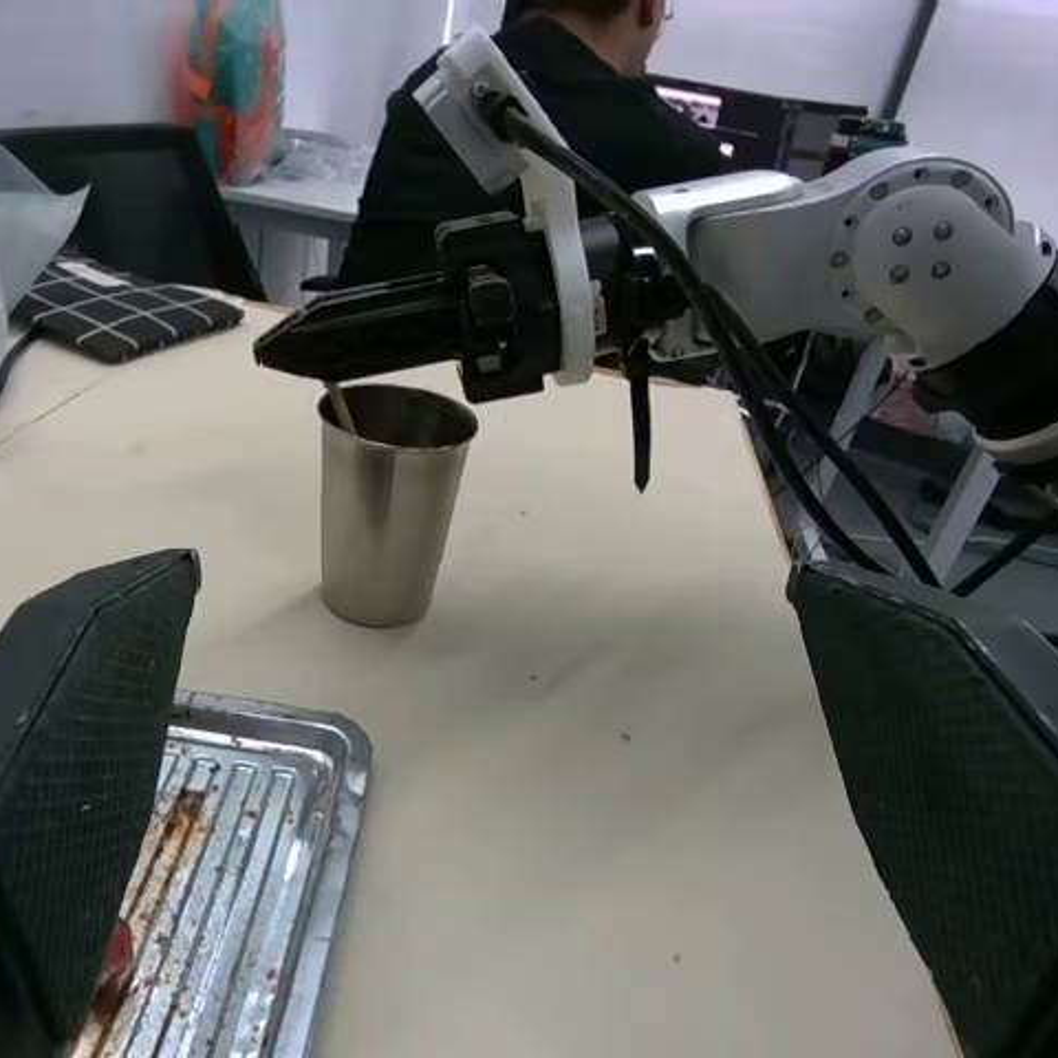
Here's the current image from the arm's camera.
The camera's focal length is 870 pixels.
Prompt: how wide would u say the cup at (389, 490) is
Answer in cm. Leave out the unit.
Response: 5.0

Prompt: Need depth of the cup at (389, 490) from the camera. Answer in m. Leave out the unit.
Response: 0.317

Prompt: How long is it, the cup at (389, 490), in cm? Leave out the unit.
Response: 9.6

